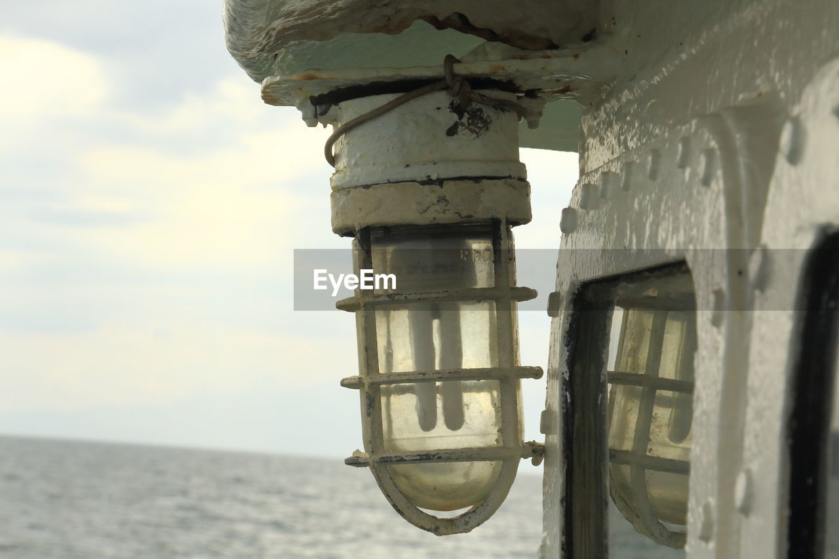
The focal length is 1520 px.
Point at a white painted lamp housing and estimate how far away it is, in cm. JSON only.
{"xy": [434, 301], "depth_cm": 100.3}
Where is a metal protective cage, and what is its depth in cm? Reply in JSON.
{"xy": [497, 373], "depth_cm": 100.3}
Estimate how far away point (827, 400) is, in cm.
69.9
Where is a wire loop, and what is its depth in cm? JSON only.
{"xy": [446, 83], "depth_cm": 98.8}
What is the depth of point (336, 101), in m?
1.032
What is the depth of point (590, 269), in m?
0.939
